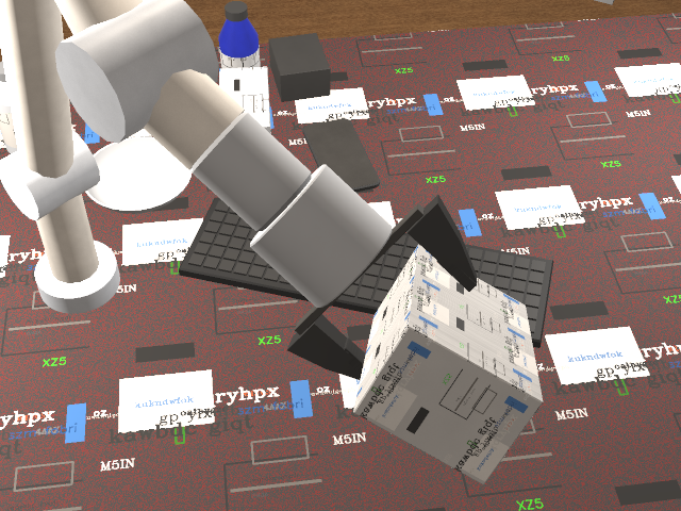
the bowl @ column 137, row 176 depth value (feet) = 4.3
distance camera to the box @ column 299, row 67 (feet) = 4.6
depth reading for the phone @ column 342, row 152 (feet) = 4.4
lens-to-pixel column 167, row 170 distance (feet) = 4.3
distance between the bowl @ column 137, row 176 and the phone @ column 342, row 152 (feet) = 0.9
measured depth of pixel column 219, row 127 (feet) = 2.1
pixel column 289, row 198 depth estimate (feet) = 2.1
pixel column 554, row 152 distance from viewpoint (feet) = 4.5
